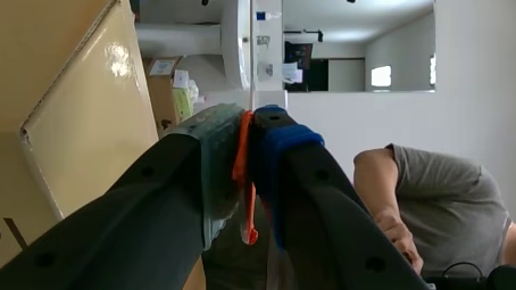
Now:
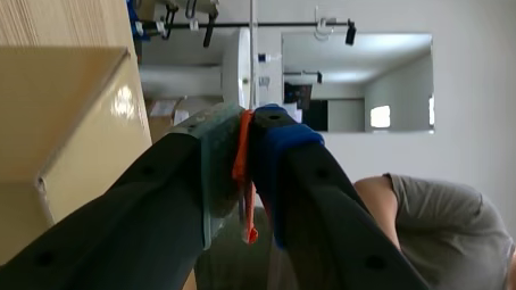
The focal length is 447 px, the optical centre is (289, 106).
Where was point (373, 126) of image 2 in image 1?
[374, 86]
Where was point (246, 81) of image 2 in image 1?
[245, 40]
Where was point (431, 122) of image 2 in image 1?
[432, 81]
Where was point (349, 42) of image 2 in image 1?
[351, 0]
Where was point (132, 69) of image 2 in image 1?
[124, 19]
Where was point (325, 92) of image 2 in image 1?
[326, 51]
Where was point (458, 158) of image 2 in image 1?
[458, 118]
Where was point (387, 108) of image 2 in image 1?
[388, 68]
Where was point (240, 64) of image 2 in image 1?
[239, 22]
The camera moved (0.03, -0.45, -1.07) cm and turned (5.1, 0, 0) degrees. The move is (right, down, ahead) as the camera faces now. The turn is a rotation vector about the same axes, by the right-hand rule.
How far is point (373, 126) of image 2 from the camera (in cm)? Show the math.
Same point in image 1: (374, 86)
Lens distortion: small
Corrected for the turn = (374, 86) rotated by (-5.1, 0, 0) degrees = (374, 126)
Parallax in x = 374 - 373 = 1 px, too small to triangulate
Depth by eye: about 305.0 cm
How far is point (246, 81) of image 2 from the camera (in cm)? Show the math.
Same point in image 1: (245, 40)
Lens distortion: small
Corrected for the turn = (245, 40) rotated by (-5.1, 0, 0) degrees = (245, 80)
Parallax in x = 245 - 246 = -1 px, too small to triangulate
Depth by eye: about 240.7 cm
